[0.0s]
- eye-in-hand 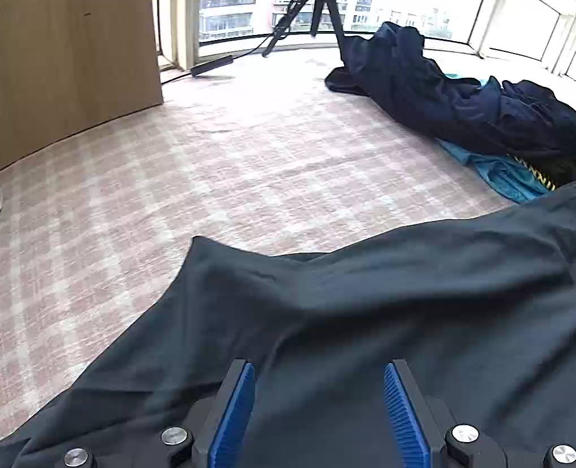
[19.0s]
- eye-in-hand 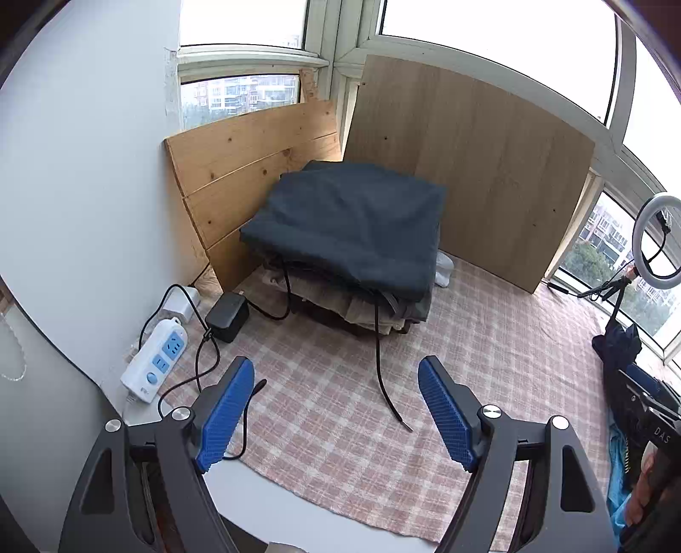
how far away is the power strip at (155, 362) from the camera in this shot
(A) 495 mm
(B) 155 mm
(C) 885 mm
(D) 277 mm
(D) 277 mm

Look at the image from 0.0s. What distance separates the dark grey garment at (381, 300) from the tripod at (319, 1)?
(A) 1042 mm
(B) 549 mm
(B) 549 mm

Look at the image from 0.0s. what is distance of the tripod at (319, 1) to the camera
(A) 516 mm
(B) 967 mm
(A) 516 mm

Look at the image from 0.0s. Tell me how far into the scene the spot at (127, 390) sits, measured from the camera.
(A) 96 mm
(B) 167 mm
(B) 167 mm

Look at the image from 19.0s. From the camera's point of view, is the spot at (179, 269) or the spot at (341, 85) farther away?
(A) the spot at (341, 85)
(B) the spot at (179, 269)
(A) the spot at (341, 85)

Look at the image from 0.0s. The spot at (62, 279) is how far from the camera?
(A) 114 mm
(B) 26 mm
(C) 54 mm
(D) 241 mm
(D) 241 mm

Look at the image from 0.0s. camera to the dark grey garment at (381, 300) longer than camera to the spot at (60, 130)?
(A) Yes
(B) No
(B) No

